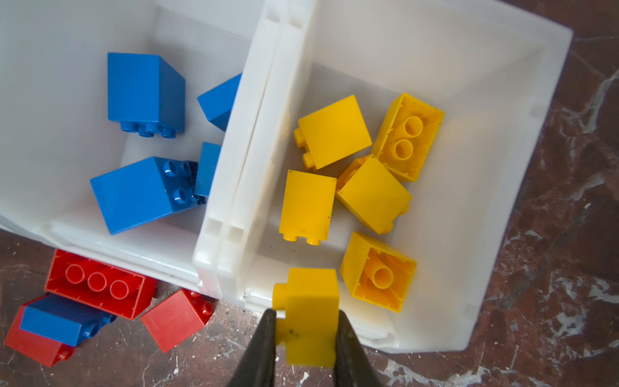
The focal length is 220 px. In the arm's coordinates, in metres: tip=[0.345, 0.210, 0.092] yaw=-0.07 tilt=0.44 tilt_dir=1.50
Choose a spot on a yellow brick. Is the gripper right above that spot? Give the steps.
Yellow brick: pixel (311, 298)
Going straight down, the gripper lands at: (299, 319)
Offset right in the image ≈ 0.005 m
Offset up in the image ≈ 0.015 m
Image right, in the arm's axes = (cos(yaw), sin(yaw)) = (cos(-0.07), sin(-0.07)) = (0.998, -0.070)
Image up, in the arm's axes = (-sin(yaw), cos(yaw)) = (0.070, 0.998)
Move = offset right × image right + offset up × image up = 0.005 × (0.998, -0.070) + 0.015 × (0.070, 0.998) = (0.006, 0.015) m
New position = tip + move = (0.345, 0.210) + (0.006, 0.015) = (0.351, 0.225) m
Length of the move = √(0.006² + 0.015²) = 0.016 m
Lined up (within 0.02 m)? 0.016 < 0.02, so yes
